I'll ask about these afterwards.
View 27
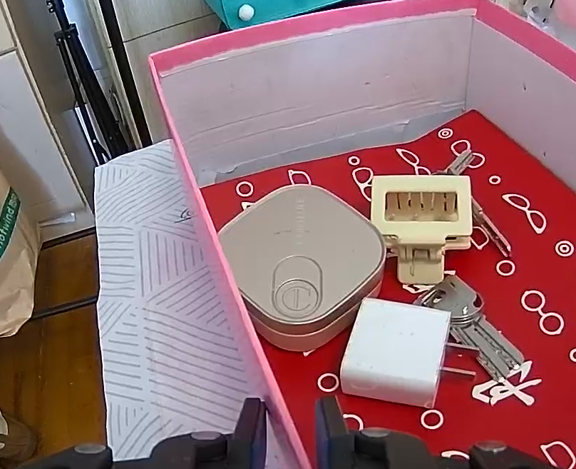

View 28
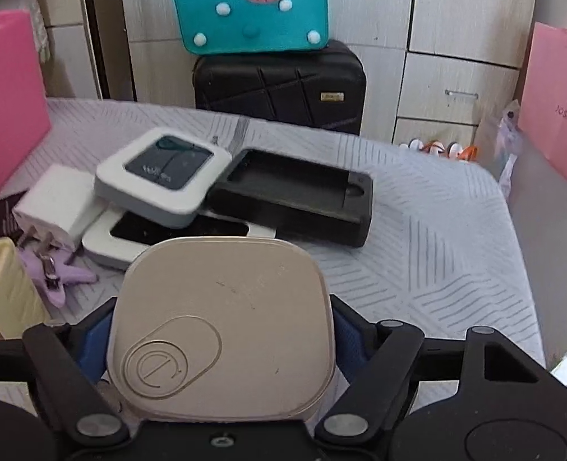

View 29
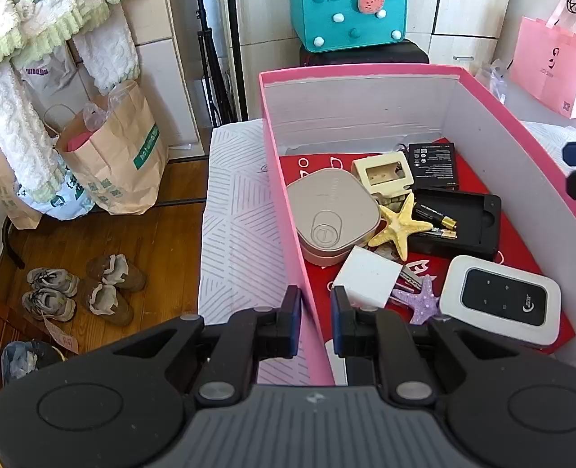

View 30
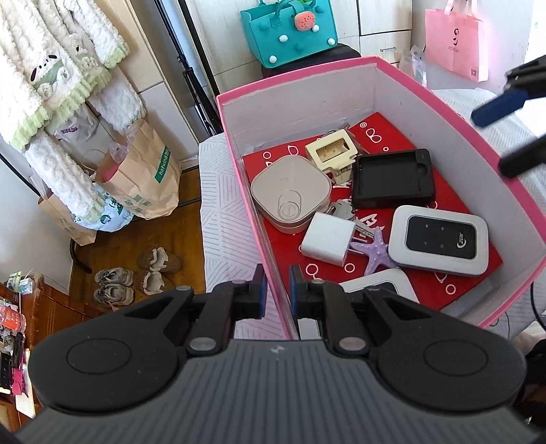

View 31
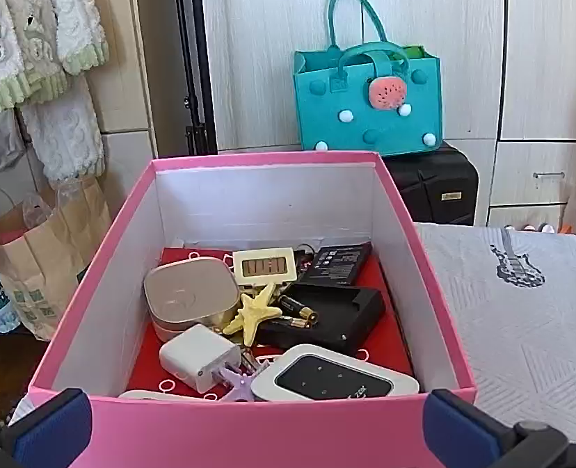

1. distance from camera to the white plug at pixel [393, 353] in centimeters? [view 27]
It's about 22.0 cm away.
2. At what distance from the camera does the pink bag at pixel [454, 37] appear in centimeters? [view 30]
About 65.6 cm from the camera.
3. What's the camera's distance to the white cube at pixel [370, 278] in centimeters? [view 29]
It's about 24.1 cm away.
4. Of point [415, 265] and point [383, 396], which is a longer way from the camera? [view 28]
point [415, 265]
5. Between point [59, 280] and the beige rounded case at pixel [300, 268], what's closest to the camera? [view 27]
the beige rounded case at pixel [300, 268]
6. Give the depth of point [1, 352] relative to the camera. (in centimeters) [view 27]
109.0 cm from the camera.
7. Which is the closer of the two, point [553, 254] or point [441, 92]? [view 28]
Point [553, 254] is the nearer one.
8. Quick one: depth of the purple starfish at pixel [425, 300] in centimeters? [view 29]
Looks like 23.5 cm.
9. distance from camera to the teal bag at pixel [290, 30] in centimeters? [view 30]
It's about 68.2 cm away.
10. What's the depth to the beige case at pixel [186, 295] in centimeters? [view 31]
41.2 cm, roughly.
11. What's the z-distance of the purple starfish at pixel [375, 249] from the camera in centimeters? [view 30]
21.8 cm from the camera.
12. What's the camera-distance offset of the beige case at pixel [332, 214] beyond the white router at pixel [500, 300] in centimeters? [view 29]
6.1 cm behind.
